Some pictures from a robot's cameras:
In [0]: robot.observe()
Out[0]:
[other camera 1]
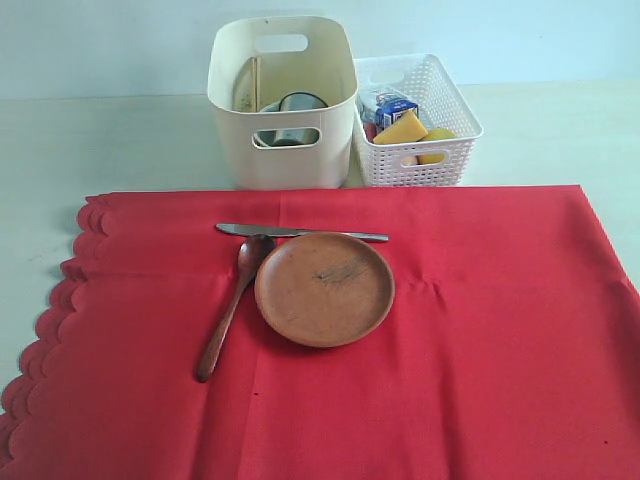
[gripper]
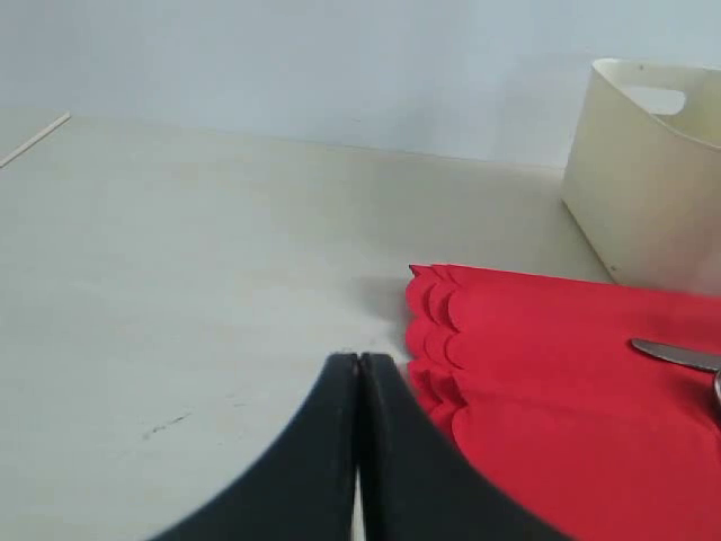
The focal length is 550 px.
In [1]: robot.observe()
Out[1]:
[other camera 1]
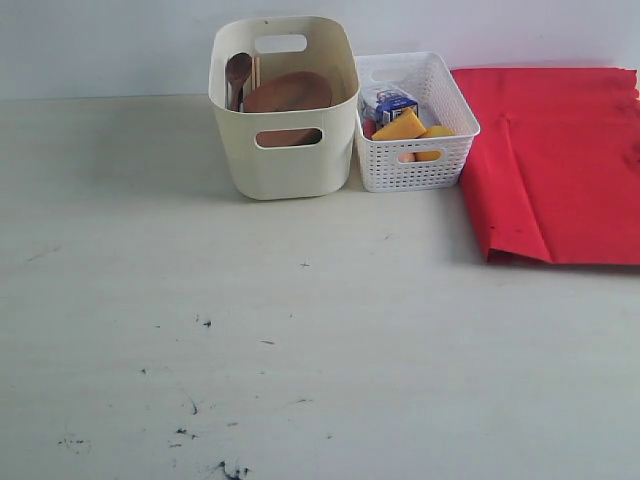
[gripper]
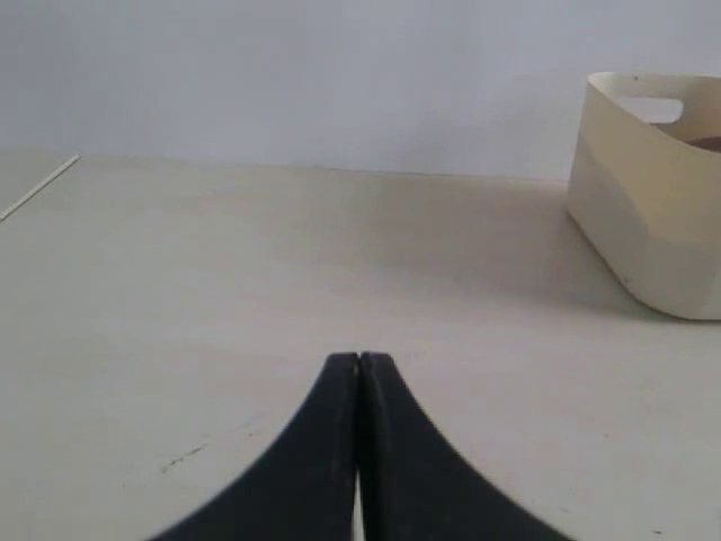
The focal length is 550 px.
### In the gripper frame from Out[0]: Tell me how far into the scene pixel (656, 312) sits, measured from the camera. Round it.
43cm from the camera.

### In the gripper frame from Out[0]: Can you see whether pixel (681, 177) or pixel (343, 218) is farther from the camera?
That's pixel (343, 218).

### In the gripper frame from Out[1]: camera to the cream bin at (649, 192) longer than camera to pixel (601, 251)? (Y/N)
N

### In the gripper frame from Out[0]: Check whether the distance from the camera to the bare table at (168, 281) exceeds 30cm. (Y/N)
Y

